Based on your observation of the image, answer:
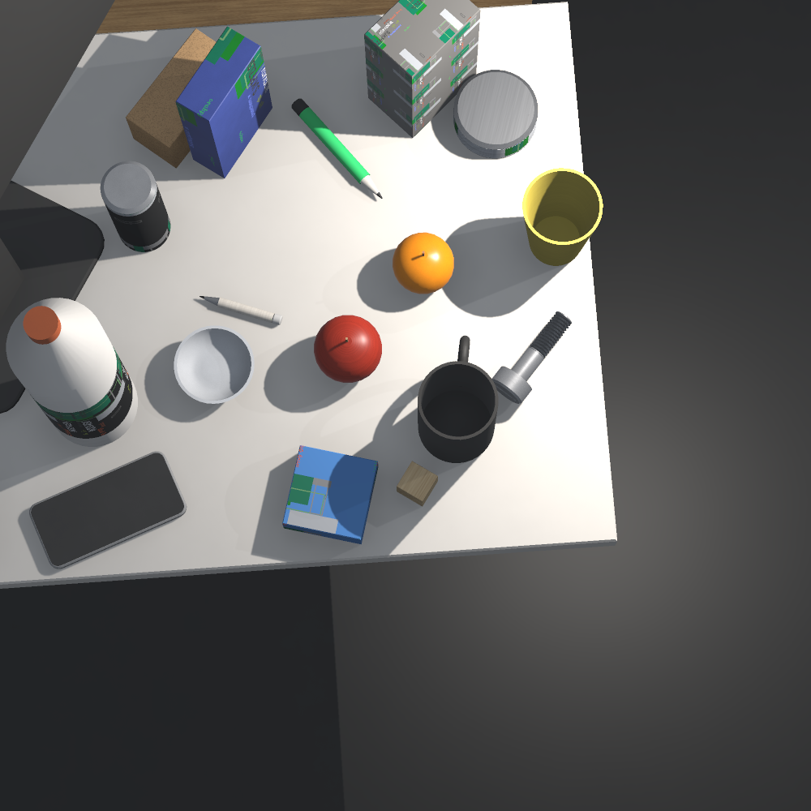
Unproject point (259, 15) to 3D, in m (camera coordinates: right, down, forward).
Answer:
(-0.189, -0.505, 2.849)

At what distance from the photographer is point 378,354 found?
2.147 meters

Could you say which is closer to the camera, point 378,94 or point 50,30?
point 50,30

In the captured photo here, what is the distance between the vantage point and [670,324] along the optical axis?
3.092 meters

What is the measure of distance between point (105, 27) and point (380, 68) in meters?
0.827

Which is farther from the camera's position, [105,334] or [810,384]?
[810,384]

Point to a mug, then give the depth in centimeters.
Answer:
(457, 409), 217.4 centimeters

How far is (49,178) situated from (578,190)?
53.8 centimetres

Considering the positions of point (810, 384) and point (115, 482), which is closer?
point (115, 482)

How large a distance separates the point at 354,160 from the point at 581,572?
3.180ft

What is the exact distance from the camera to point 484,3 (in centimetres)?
286.4

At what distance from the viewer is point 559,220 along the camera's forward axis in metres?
2.216

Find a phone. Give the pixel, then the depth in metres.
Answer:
(107,509), 2.150 metres

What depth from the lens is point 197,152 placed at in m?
2.198

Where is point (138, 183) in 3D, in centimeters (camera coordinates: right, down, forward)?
(-25.4, -21.0, 209.1)

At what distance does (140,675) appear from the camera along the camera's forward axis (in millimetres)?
2989

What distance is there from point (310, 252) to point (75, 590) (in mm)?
965

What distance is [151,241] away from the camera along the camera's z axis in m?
2.183

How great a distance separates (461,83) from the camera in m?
2.235
